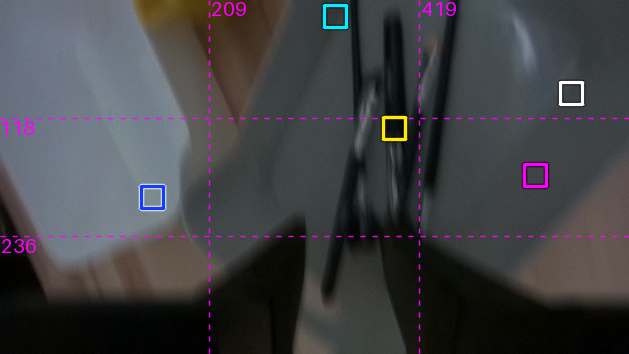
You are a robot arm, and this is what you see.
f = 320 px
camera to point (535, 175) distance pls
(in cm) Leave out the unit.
14.0
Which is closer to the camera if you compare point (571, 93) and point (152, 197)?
point (571, 93)
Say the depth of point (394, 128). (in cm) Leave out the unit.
18.5
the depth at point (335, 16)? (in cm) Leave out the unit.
18.5
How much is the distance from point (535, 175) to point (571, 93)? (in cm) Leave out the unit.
4.7
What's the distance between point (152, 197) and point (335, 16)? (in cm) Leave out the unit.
21.0
